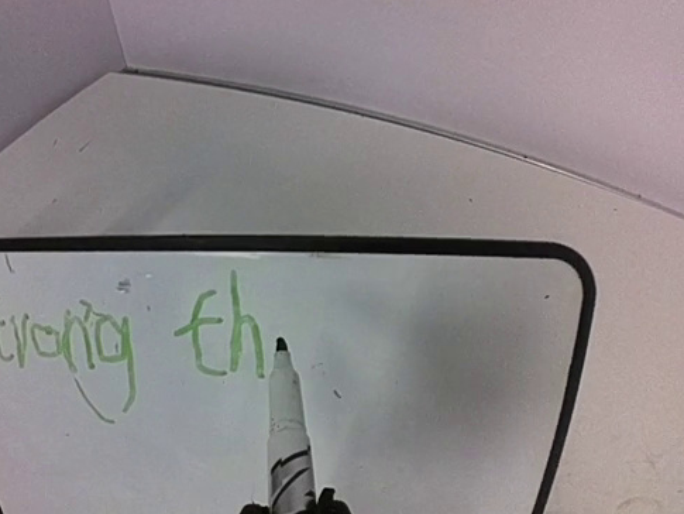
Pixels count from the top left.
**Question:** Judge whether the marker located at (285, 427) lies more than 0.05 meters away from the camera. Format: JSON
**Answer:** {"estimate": true}

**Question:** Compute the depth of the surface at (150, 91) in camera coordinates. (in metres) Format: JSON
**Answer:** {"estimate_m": 0.691}

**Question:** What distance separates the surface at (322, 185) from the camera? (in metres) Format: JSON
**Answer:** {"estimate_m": 0.510}

